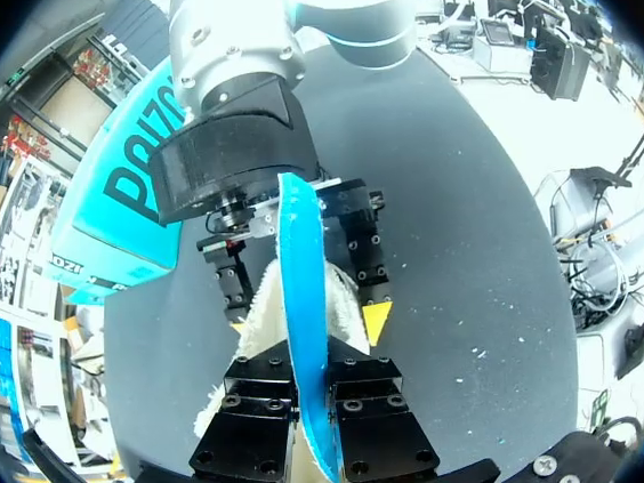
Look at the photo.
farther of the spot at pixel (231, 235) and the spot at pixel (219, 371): The spot at pixel (219, 371).
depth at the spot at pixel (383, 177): 8.6 inches.
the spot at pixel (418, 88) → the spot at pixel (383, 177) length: 6.3 inches.
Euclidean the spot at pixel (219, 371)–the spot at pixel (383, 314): 6.8 inches.
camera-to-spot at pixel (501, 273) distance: 6.0 inches.
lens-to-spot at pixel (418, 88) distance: 9.9 inches.
